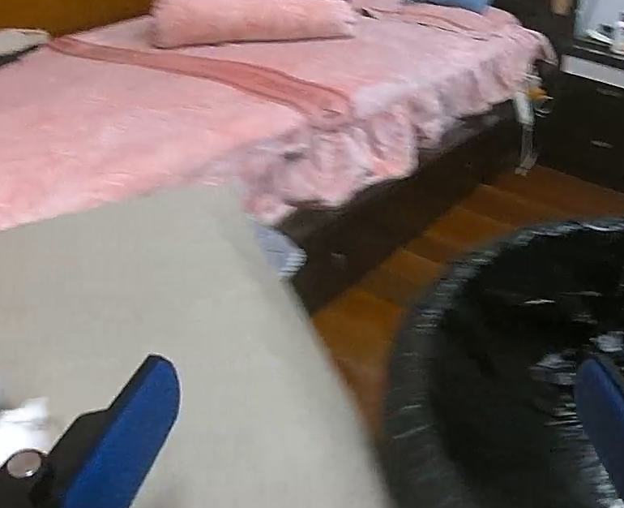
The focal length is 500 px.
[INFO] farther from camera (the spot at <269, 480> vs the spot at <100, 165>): the spot at <100, 165>
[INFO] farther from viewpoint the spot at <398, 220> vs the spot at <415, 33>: the spot at <415, 33>
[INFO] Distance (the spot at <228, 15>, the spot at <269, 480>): 130.1 cm
